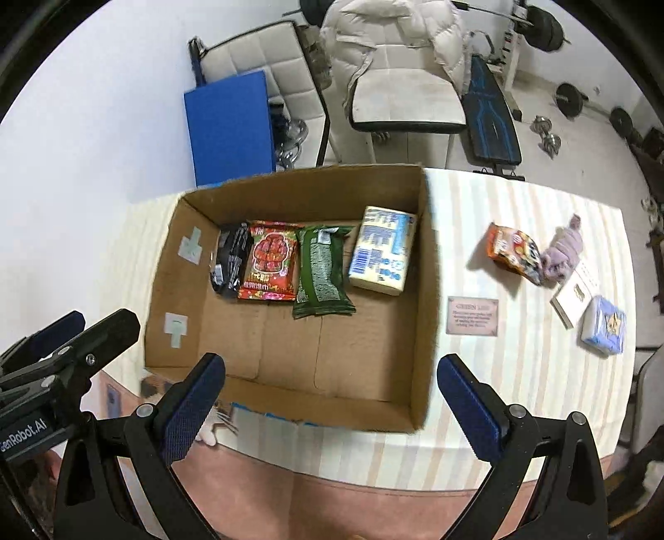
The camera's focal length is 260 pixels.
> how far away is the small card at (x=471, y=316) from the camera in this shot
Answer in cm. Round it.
29 centimeters
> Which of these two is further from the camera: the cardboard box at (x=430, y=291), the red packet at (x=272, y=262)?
the red packet
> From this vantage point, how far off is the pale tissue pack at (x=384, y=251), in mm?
273 millimeters
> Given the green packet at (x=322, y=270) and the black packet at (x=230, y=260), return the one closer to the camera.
the green packet
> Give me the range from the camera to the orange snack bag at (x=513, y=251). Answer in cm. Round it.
25 centimeters
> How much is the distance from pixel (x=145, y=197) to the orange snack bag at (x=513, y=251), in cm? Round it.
87 centimeters
